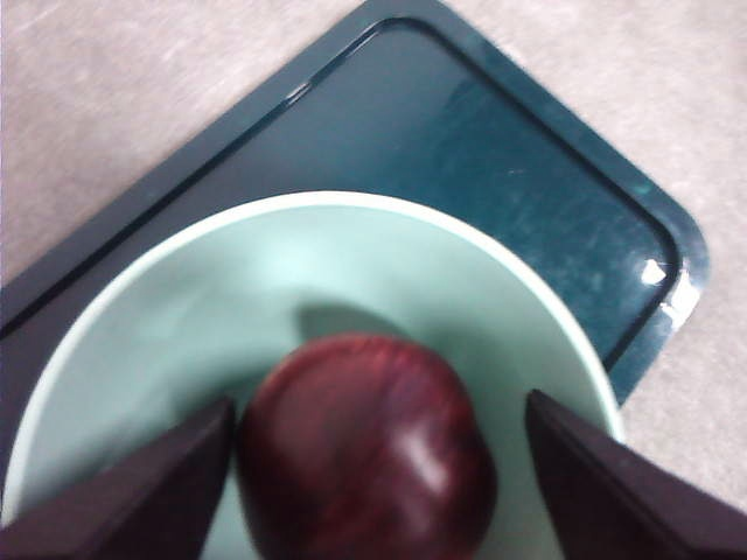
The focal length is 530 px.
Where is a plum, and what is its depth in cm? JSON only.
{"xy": [368, 456], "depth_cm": 10.1}
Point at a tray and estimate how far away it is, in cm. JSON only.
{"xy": [490, 130], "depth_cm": 19.9}
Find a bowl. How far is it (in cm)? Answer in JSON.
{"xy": [176, 316], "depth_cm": 13.1}
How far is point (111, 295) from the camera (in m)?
0.111
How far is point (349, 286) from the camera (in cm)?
15.5
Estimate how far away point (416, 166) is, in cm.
19.0
